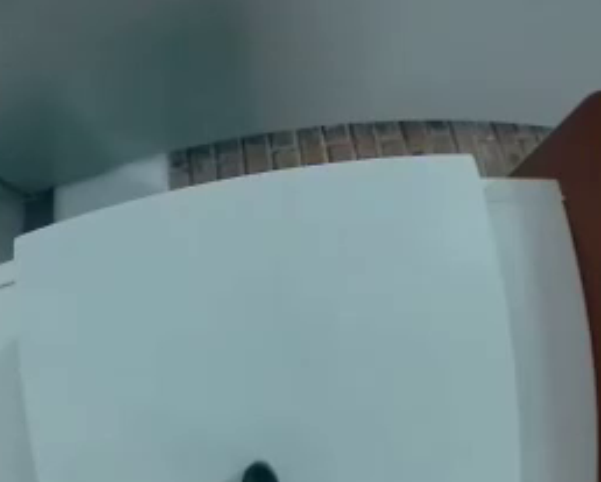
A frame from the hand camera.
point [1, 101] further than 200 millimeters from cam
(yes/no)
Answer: Yes
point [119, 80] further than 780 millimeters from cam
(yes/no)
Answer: No
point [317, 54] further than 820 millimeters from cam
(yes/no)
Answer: No
